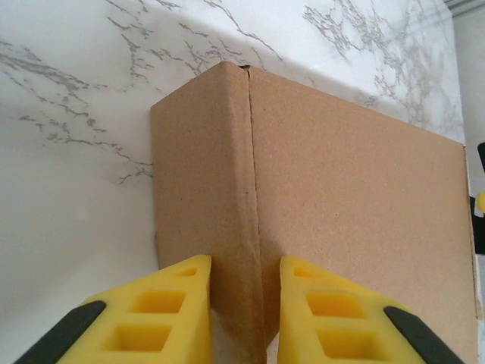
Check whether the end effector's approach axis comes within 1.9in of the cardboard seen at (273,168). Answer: Yep.
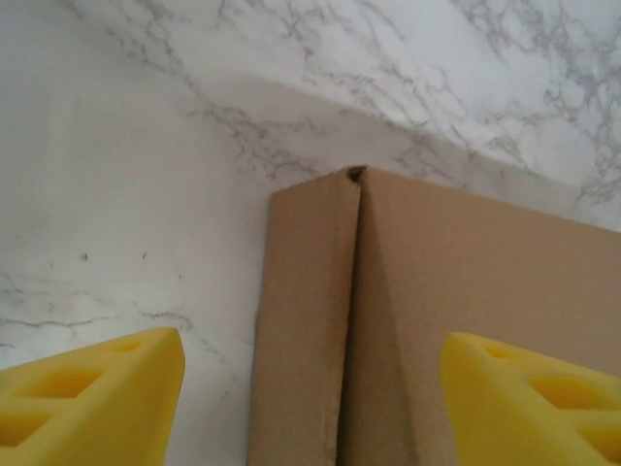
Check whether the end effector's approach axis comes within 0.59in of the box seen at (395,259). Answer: Nope.
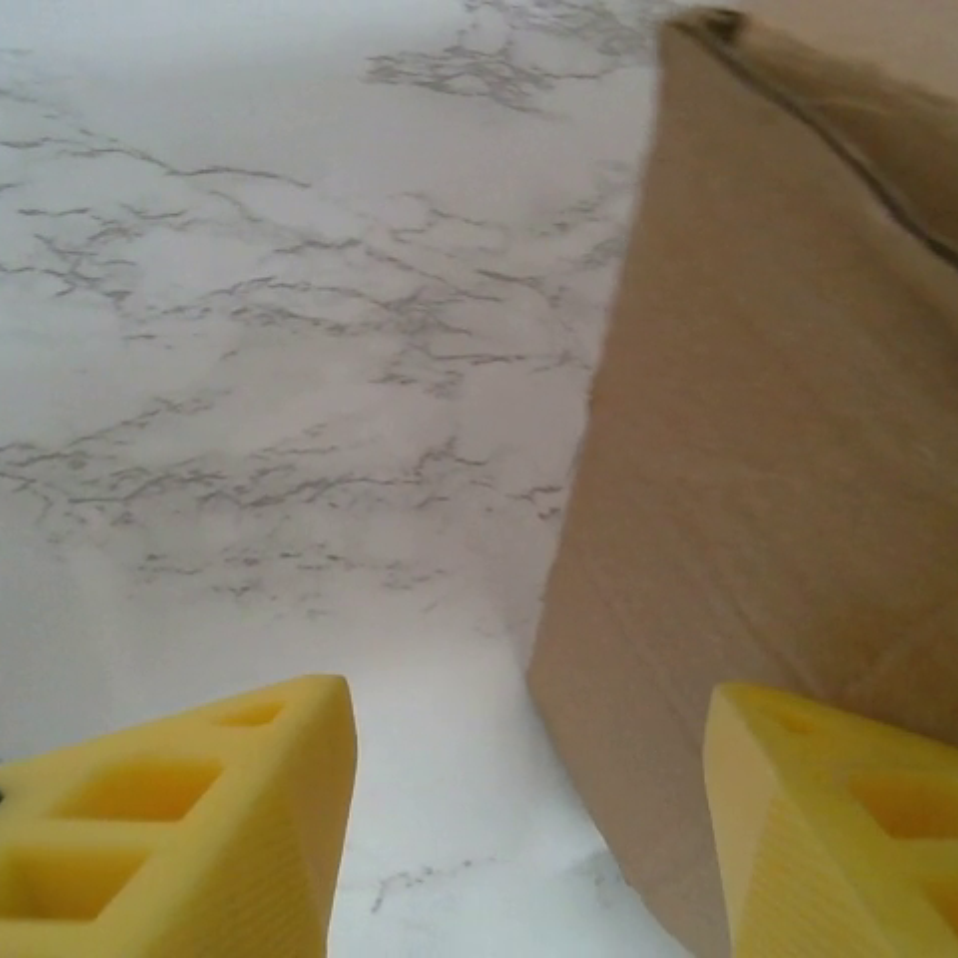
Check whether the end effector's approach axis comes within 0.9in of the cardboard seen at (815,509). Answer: Nope.
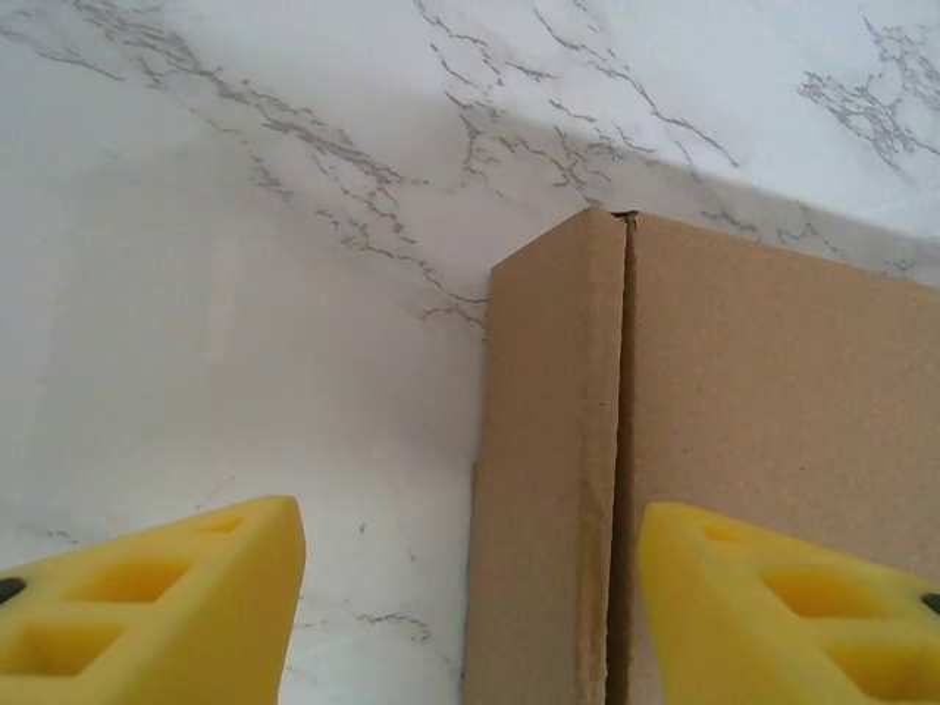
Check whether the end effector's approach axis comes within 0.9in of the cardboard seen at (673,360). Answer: Nope.
